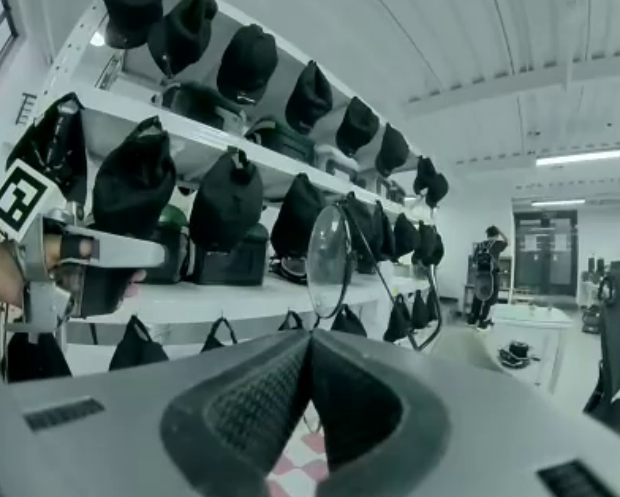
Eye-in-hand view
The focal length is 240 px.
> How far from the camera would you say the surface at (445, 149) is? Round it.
311 centimetres
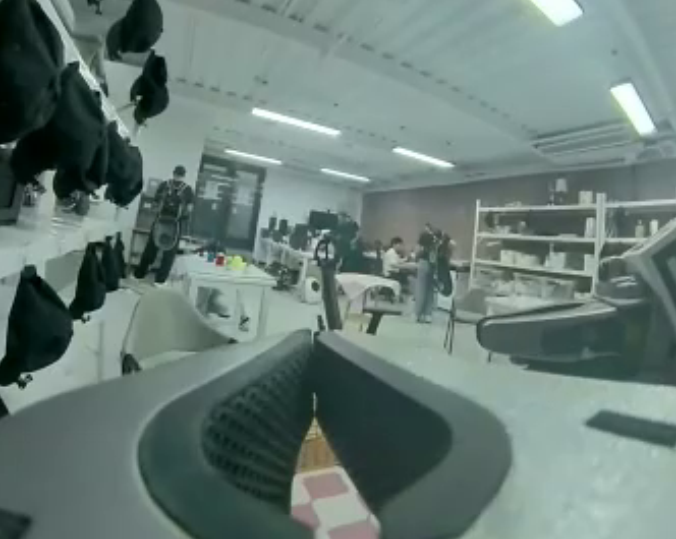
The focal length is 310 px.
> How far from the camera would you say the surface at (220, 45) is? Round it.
233 centimetres
